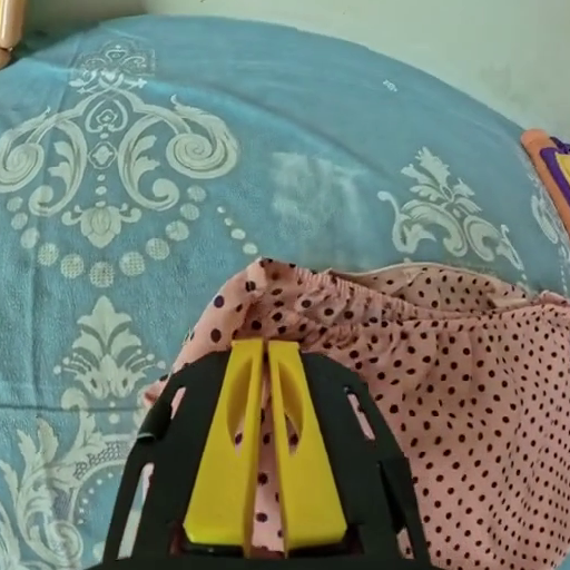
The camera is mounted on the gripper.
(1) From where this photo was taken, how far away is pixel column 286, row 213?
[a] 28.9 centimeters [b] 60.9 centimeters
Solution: [a]
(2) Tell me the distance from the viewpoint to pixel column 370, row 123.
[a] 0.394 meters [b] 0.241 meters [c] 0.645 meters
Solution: [a]
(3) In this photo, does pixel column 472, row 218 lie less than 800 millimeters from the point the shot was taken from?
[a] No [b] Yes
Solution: [b]
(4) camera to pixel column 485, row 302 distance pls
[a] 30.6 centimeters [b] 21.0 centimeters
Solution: [a]
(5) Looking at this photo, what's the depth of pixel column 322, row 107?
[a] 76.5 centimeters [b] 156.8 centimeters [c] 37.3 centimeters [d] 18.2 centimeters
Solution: [c]
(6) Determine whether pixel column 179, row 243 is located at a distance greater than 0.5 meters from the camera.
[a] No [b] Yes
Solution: [a]
